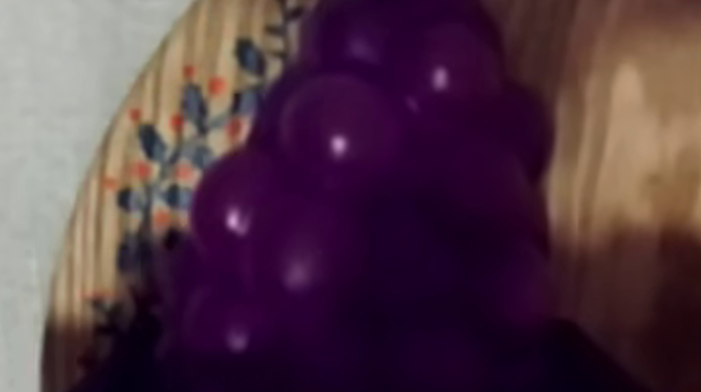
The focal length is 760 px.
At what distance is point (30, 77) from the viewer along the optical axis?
0.149m

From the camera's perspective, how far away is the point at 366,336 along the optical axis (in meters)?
0.094

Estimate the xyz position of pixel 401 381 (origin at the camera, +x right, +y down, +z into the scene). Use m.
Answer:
(0.006, 0.023, 0.094)

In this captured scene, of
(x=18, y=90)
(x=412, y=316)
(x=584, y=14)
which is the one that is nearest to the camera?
(x=412, y=316)

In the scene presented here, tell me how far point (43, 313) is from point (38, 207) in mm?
23

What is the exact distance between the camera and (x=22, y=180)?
151mm

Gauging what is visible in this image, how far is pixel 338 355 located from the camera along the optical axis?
9.4 cm

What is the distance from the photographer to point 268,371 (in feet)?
0.314

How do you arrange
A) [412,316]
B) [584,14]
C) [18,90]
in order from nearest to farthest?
[412,316] → [584,14] → [18,90]

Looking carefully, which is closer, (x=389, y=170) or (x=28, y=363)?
(x=389, y=170)

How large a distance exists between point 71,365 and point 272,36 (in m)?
0.075

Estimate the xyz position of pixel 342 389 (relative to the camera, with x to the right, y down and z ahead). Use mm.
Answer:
(-1, 24, 94)

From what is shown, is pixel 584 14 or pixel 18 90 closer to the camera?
pixel 584 14

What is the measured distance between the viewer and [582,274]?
0.446 feet

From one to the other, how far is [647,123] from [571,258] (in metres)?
0.029

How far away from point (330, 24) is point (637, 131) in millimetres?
62

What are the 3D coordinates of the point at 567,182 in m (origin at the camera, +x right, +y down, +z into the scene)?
(0.039, -0.002, 0.134)

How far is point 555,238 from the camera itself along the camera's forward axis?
0.136 m

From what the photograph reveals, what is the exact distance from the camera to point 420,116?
9.8cm

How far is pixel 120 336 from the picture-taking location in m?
0.140

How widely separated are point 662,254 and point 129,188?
0.100m

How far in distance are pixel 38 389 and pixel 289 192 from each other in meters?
0.096

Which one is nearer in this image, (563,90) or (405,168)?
(405,168)
